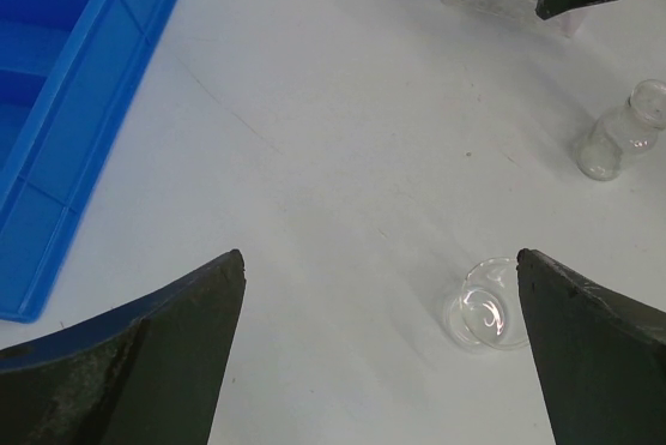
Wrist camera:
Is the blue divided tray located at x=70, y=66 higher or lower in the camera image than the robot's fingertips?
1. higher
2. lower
1.
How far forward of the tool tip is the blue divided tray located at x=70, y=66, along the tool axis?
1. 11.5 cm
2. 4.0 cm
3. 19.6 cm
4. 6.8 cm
3.
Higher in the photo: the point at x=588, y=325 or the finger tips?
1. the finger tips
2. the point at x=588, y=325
1.
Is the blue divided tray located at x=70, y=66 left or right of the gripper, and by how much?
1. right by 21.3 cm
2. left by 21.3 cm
2.
